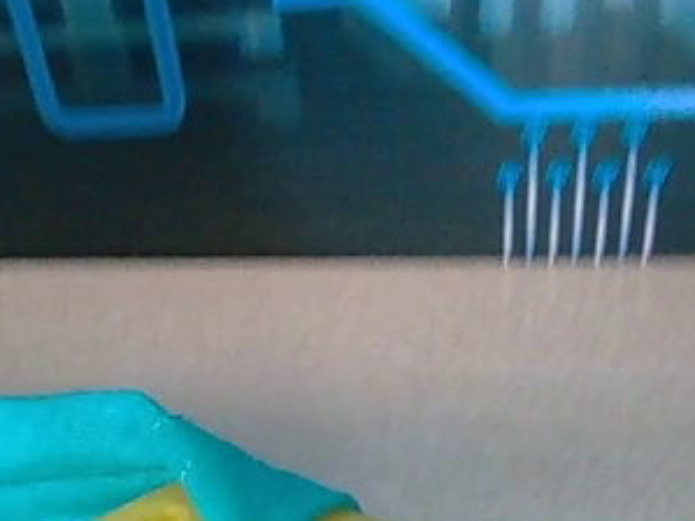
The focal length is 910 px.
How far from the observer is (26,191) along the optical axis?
80.8 cm

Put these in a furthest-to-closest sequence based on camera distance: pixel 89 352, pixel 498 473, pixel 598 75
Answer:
pixel 89 352 → pixel 598 75 → pixel 498 473

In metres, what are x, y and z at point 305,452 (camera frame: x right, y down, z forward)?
(-0.031, 0.134, 0.653)

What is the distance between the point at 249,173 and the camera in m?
0.773

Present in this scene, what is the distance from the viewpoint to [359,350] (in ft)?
2.400

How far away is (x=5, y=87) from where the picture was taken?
29.23 inches

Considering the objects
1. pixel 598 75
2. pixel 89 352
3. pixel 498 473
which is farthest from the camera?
pixel 89 352

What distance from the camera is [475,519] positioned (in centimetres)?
60.4

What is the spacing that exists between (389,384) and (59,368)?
0.885 feet

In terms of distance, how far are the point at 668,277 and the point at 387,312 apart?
22.5cm

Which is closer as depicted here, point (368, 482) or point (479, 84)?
point (368, 482)

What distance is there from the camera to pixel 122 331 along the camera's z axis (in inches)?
30.11

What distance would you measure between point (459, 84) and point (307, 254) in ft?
0.688

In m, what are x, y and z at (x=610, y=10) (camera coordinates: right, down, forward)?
(0.184, -0.178, 0.661)

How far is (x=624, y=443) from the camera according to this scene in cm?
64.4

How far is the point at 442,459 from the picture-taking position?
0.643 meters

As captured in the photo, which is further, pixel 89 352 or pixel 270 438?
pixel 89 352

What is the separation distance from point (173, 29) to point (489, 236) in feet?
1.032

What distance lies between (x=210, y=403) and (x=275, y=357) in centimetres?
6.7

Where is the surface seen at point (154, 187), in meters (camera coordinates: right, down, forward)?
(-0.171, -0.065, 0.791)

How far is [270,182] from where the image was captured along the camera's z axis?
77.6 centimetres

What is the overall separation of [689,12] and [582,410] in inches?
11.29
